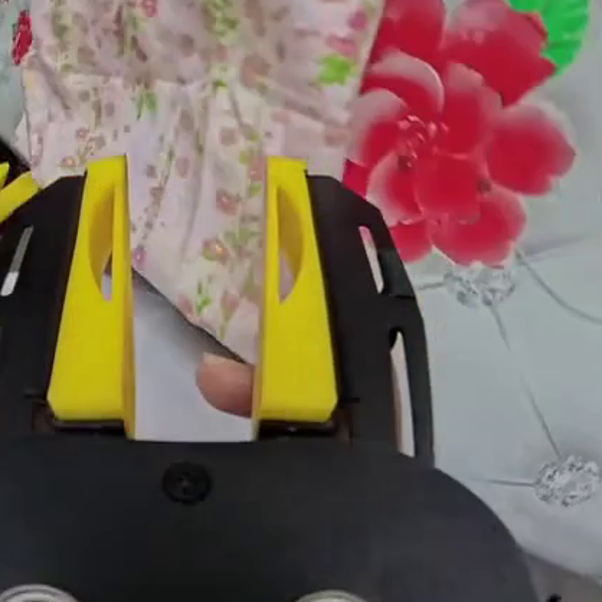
Could you check which is nearer to the camera, the spot at 517,46 or the spot at 516,316? Answer in a sentence.
Answer: The closer one is the spot at 517,46.
I'm trying to figure out if the spot at 455,218 or the spot at 104,363 is closer to the camera. Which? Answer in a sentence.
Answer: The spot at 104,363 is nearer.
depth of the spot at 425,258
A rough figure will do. Tell me briefly.
Answer: About 7 in from the camera.
What is the direct line distance between the spot at 455,218 and the spot at 516,316? A rough figure will do. Tell me briefly.
Answer: Approximately 2 in.
Out of the spot at 471,77 and the spot at 496,334, which is closer in? Answer in a sentence.
Answer: I'd say the spot at 471,77.
I'm wondering how far the spot at 104,363 is from the spot at 496,334. A rough figure will do. Tell me briefly.
Answer: Roughly 6 in in a straight line.
